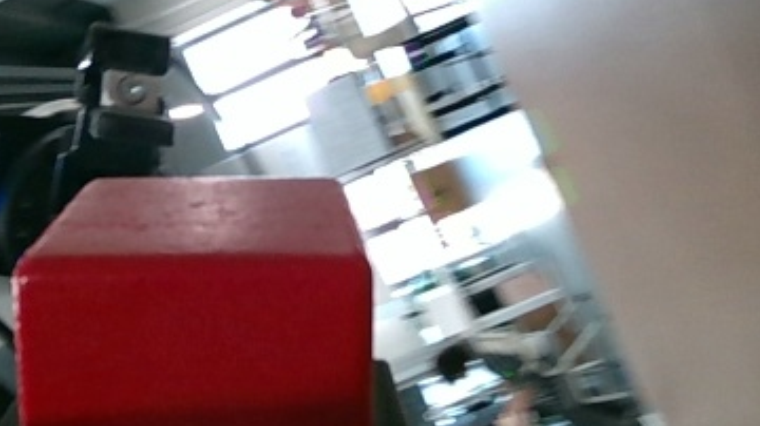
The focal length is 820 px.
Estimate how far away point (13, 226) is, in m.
0.305
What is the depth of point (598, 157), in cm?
97.9
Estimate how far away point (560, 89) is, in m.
1.014
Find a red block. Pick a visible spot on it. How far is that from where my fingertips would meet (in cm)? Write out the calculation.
Where the fingertips would meet: at (221, 401), depth: about 16.4 cm
Red block: at (197, 311), depth: about 11.2 cm
Ahead = object depth - fingertip depth = 11.2 - 16.4 = -5.2 cm
Right of the fingertips: about 0.0 cm
Down from the fingertips: about -3.1 cm
Total distance = sqrt(ahead^2 + right^2 + down^2) = sqrt((-5.2)^2 + 0.0^2 + (-3.1)^2) = 6.1 cm
